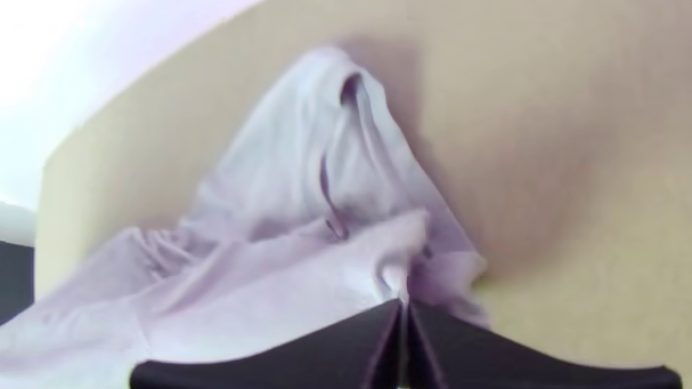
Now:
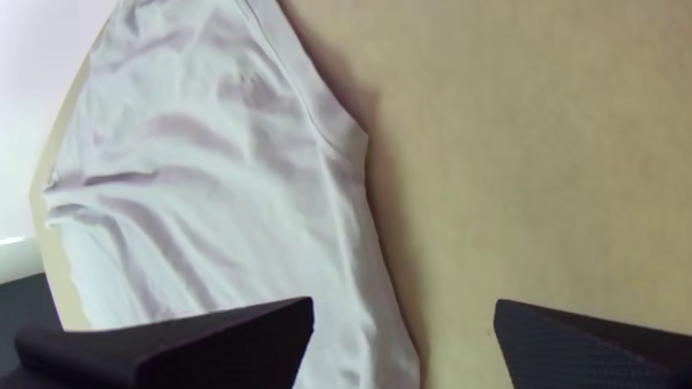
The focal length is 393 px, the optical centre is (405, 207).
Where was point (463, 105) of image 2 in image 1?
out of view
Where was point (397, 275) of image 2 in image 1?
out of view
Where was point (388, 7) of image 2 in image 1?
[682, 139]
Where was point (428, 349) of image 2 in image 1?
out of view
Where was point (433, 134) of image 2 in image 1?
out of view
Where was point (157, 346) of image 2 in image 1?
on the gripper
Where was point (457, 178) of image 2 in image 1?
out of view
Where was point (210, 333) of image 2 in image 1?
on the gripper
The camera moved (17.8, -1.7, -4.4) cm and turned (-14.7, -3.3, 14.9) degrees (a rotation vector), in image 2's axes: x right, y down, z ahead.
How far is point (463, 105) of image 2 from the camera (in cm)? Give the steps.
Match in image 1: out of view, so can't triangulate
Depth by eye ≈ 20.9 cm
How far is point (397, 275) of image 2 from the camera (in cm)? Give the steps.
Match in image 1: out of view, so can't triangulate
Depth by eye ≈ 24.0 cm
